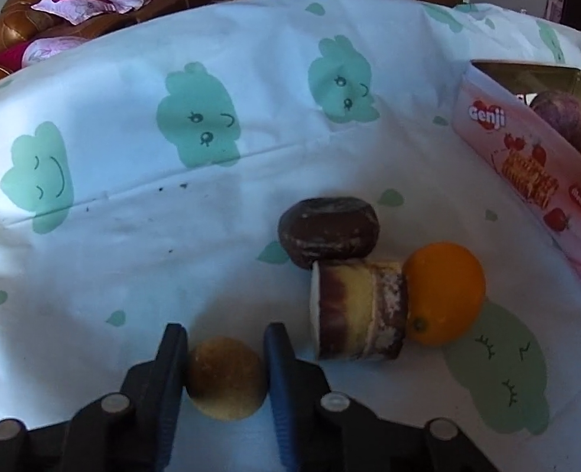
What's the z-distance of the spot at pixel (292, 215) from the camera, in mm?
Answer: It's about 140 mm away.
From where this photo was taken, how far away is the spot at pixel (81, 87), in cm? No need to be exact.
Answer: Roughly 17 cm.
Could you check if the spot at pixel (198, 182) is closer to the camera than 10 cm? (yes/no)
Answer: No
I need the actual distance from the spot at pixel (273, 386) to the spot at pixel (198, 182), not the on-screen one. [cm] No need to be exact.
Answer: They're about 12 cm apart.
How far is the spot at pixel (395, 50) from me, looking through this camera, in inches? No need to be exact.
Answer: Looks like 9 in.
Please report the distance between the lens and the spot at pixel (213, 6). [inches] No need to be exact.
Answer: About 8 in from the camera.
